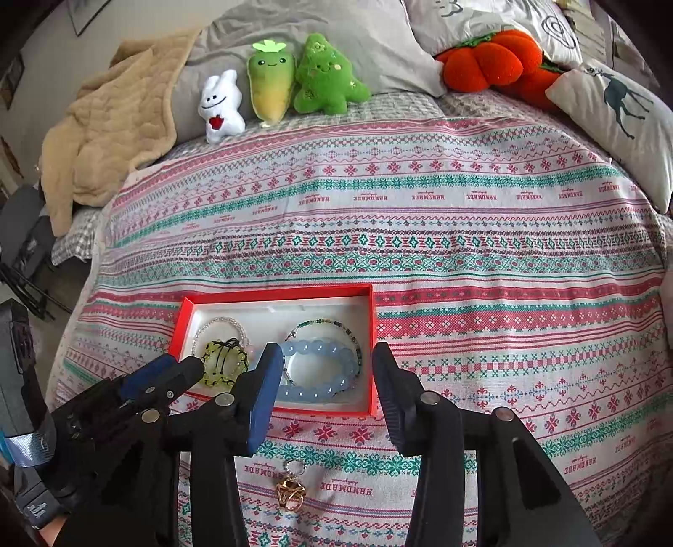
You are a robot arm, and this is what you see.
The depth of the spot at (x=378, y=465) is 17 cm.
distance from the spot at (x=449, y=213) to the spot at (x=111, y=235) is roughly 76 cm
The range from the camera to the spot at (x=199, y=423) is 7 cm.
Comparing how far the spot at (x=135, y=191) and the spot at (x=449, y=213) are from the camera, the nearer is the spot at (x=449, y=213).
Of the spot at (x=111, y=235) and the spot at (x=272, y=78), the camera is farther from the spot at (x=111, y=235).
The z-distance from the camera to the spot at (x=321, y=474) is 17 cm.
Straight-line distance, the spot at (x=272, y=78) to the spot at (x=199, y=423): 61 cm.
